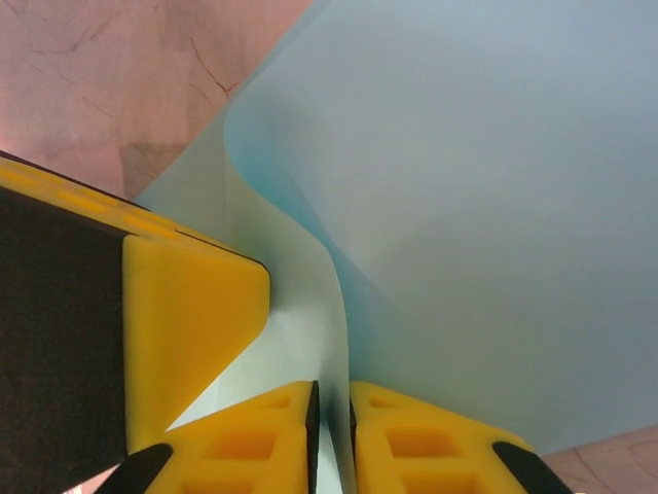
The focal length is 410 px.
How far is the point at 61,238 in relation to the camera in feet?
0.174

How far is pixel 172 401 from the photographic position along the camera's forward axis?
6.7cm

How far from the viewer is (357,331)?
0.089m

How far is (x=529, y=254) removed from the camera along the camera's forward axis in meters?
0.071

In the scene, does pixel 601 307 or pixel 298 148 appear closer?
pixel 601 307

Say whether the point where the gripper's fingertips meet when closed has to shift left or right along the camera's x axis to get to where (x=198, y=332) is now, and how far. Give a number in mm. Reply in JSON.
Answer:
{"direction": "left", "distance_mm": 23}

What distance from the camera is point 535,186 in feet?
0.225

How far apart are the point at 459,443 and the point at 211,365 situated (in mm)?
45

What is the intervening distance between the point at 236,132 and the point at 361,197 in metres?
0.034

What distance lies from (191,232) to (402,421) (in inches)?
2.44

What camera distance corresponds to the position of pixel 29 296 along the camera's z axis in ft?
0.173

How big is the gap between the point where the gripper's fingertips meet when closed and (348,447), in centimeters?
1.3

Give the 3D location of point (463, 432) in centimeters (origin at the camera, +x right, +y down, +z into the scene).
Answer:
(2.3, 3.0, 6.5)

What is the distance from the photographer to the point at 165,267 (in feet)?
0.201

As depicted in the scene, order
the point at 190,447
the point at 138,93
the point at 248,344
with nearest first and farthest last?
the point at 190,447
the point at 248,344
the point at 138,93

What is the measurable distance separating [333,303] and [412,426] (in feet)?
0.099

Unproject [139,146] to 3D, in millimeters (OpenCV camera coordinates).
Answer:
(-50, -28, 109)

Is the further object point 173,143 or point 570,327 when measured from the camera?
point 173,143

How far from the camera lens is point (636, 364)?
0.067 meters

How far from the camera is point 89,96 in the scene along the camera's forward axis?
11.4 centimetres

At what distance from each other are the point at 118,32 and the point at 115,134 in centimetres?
2.6

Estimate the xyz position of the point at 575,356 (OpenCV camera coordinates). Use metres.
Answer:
(0.044, 0.019, 0.071)

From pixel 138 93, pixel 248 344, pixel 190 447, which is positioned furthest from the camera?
pixel 138 93

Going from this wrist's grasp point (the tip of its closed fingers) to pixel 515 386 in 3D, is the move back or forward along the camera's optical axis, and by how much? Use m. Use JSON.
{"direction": "back", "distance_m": 0.017}

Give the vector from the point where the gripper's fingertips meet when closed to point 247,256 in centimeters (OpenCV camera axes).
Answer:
(-2.0, -3.3, 0.3)
